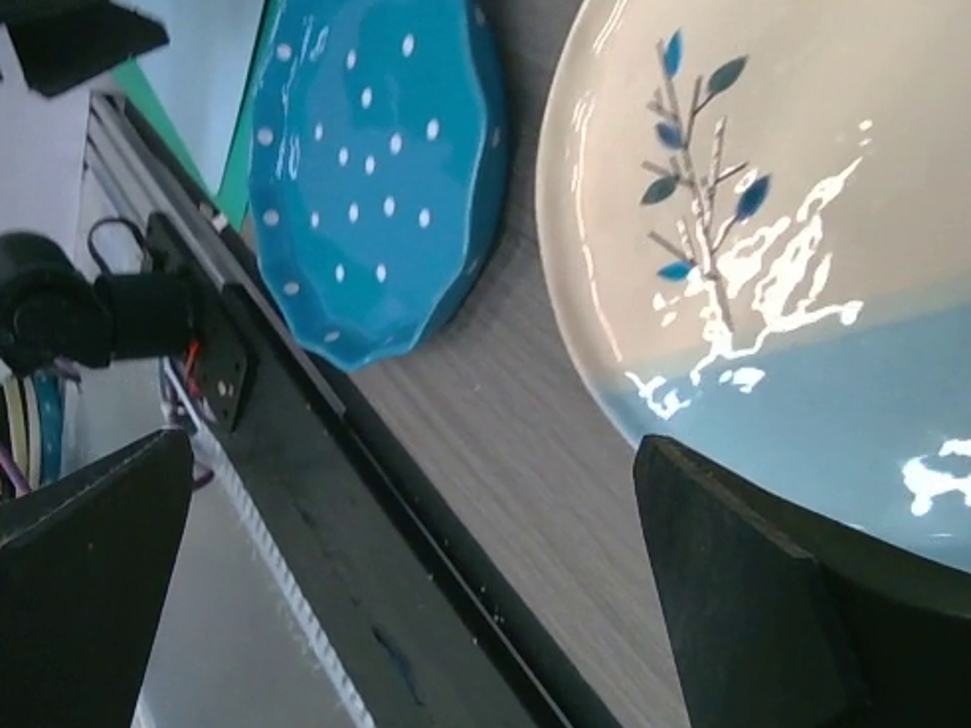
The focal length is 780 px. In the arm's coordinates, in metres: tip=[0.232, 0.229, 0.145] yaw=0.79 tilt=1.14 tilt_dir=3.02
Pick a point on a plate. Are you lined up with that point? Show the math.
Plate: at (378, 147)
Going straight down, the gripper lands at: (746, 399)
Error right in the image ≈ -0.181 m
Error up in the image ≈ 0.098 m
Image right, in the arm's axes = (cos(yaw), sin(yaw)) = (cos(0.79), sin(0.79)) = (0.704, 0.710)
Image up, in the arm's axes = (-sin(yaw), cos(yaw)) = (-0.710, 0.704)
Move = error right · image right + error up · image up = -0.181 · (0.704, 0.710) + 0.098 · (-0.710, 0.704) = (-0.197, -0.060) m
New position = tip + move = (0.232, 0.229) + (-0.197, -0.060) = (0.035, 0.169) m
Length of the move = √((-0.197)² + (-0.060)²) = 0.206 m
Lined up (within 0.02 m)? 0.206 ≥ 0.02, so no
